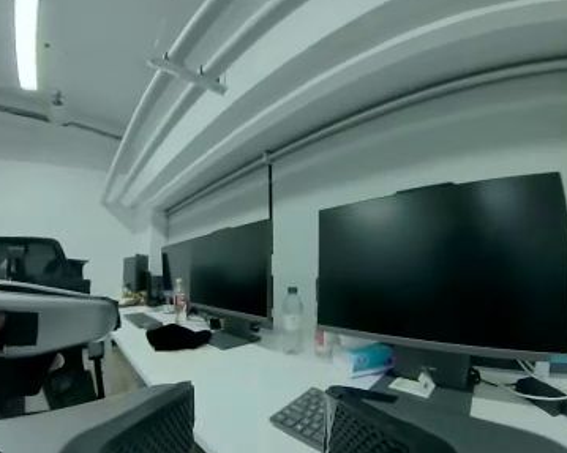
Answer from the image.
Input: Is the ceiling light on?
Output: Yes, it's on
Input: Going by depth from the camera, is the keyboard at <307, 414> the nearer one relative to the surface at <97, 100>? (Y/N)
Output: Y
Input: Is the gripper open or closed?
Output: Open
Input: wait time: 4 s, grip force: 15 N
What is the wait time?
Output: 4 s
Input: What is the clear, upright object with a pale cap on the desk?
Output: A plastic bottle
